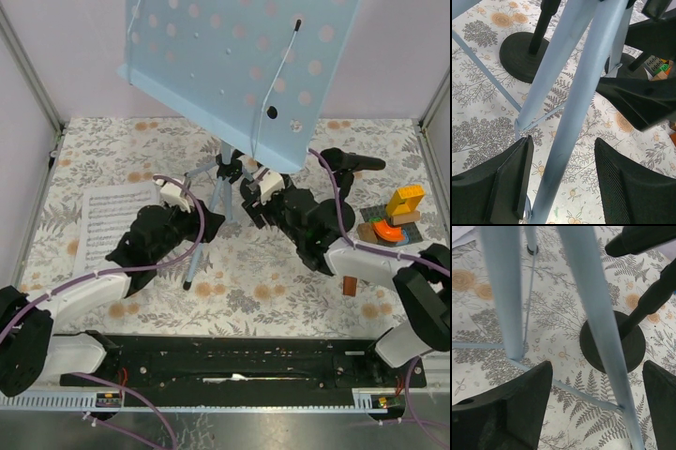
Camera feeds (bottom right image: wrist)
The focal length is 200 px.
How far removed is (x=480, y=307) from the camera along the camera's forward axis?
31.2 cm

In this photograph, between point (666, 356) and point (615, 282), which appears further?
point (615, 282)

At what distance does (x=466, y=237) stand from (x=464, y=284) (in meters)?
0.094

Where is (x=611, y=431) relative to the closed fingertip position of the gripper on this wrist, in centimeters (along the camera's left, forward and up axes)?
(-3.9, 11.7, -10.6)

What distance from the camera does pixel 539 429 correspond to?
0.123m

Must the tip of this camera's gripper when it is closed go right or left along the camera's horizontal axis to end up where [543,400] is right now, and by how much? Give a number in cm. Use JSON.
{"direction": "left", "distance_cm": 3.7}

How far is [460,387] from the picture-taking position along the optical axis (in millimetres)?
263

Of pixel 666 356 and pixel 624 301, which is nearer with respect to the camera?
pixel 666 356

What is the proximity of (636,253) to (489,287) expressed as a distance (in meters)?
0.229

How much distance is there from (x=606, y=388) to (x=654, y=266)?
0.300 meters

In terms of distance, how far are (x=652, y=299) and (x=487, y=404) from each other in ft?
0.604

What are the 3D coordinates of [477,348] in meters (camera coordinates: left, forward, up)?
(0.111, 0.286, -0.014)

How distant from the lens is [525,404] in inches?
4.03

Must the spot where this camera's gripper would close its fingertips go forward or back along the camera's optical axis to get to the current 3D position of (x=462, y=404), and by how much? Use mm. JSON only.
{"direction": "back", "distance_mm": 68}

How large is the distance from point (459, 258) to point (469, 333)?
130 millimetres

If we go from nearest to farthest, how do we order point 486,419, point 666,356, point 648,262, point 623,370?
point 486,419 < point 623,370 < point 666,356 < point 648,262

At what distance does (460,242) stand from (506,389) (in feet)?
1.116

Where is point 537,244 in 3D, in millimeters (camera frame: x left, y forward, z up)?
(47, 381, 170)

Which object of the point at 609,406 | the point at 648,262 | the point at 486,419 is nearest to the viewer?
the point at 486,419

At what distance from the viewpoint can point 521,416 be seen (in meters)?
0.097

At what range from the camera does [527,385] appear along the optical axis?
105 mm

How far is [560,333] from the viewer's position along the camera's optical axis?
0.314m

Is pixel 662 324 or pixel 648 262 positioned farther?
pixel 648 262

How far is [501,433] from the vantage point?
0.079 meters

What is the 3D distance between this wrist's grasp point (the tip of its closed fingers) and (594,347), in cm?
15.3

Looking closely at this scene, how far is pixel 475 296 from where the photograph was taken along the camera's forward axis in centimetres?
31.8

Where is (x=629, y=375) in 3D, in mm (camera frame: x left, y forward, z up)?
(-102, 302, -59)
